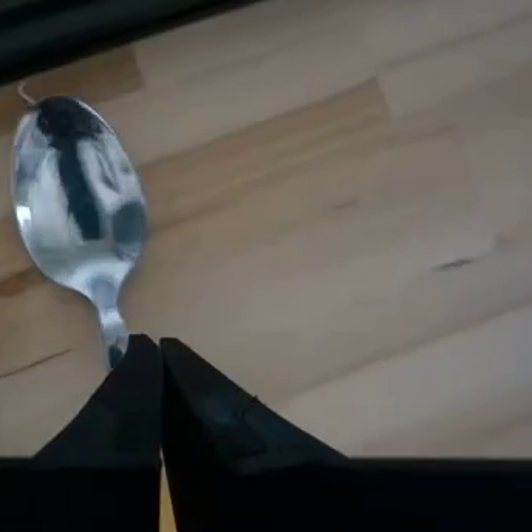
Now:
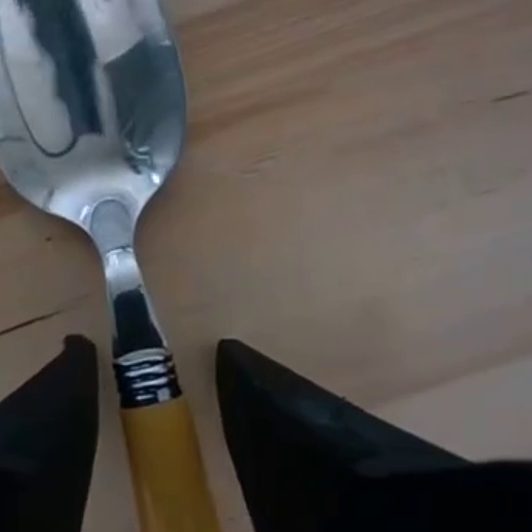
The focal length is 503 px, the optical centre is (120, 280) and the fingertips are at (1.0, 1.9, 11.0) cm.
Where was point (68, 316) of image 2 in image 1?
[77, 352]
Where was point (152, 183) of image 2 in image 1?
[129, 265]
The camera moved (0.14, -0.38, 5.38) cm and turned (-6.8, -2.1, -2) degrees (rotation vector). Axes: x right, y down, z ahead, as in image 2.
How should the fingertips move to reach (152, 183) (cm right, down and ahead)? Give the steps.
Match in image 1: (129, 265)
Lens distortion: small
Corrected for the turn = (129, 265) rotated by (6.8, 2.1, 2) degrees = (149, 205)
Shift in y = 205 - 183 = 22 px
Pixels from centre = 205 - 280 = -75 px
Depth = (focal length * move down - pixels from centre * move ahead) / shift = (503 * (-0.38) - (-75) * 5.38) / 22 = (-191.14 - (-403.5)) / 22 = 212.36 / 22 = 9.7 cm
Right of the camera = (x - centre x) * depth / focal length = (152 - 120) * 9.7 / 503 = 0.6 cm
Down from the camera = (y - centre y) * depth / focal length = (183 - 280) * 9.7 / 503 = -1.9 cm
Offset = (right, down, depth) - fingertips = (0.6, -1.9, 9.7) - (1.0, 1.9, 11.0) = (-0.4, -3.8, -1.3) cm
Is that point where the fingertips would close? no
